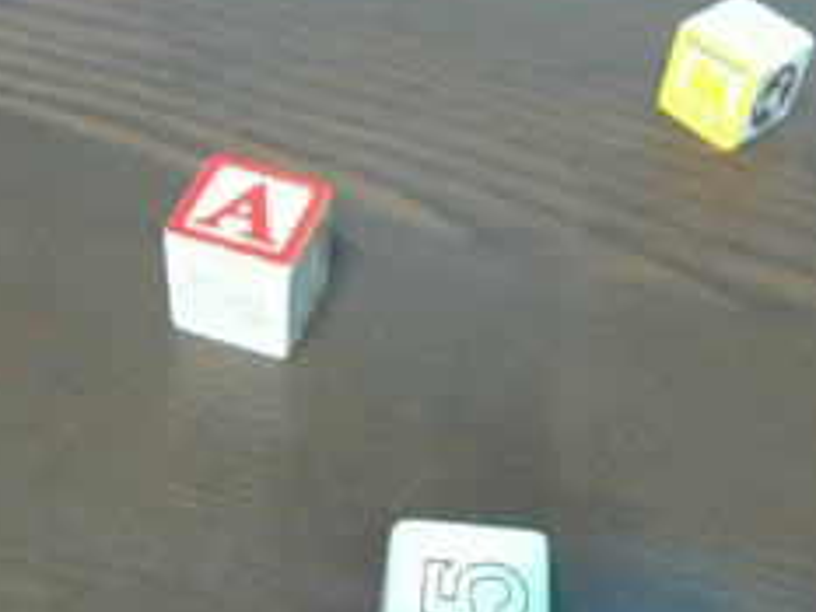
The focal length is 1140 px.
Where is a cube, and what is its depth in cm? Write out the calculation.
Position in the image: (246, 232)
Endpoints: (221, 342), (269, 170)
Size in the image = sqrt((269 - 221)^2 + (342 - 170)^2) = 179 px
Physical size ≈ 4.1 cm
Distance = focal length * physical size / size in the image = 1140 * 4.1 / 179 = 26.1 cm
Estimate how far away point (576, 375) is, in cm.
28.3
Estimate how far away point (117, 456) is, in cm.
24.8
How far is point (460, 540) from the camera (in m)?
0.211
